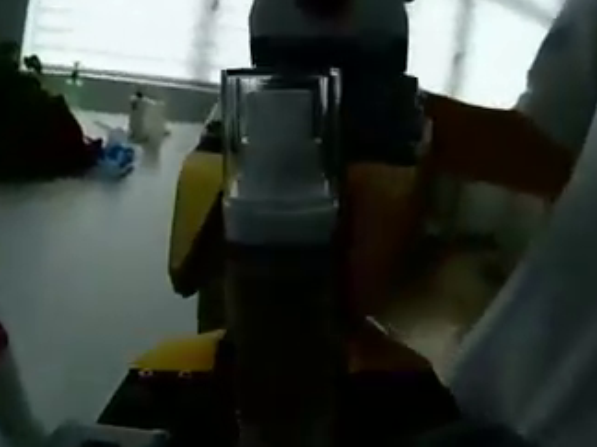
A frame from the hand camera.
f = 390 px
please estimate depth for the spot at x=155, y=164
Approximately 1.128 meters
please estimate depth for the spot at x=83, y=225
Approximately 0.681 meters
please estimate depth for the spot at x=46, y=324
Approximately 0.419 meters
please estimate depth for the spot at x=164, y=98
Approximately 2.169 meters
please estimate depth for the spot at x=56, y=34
Approximately 1.853 meters
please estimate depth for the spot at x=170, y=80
Approximately 2.180 meters
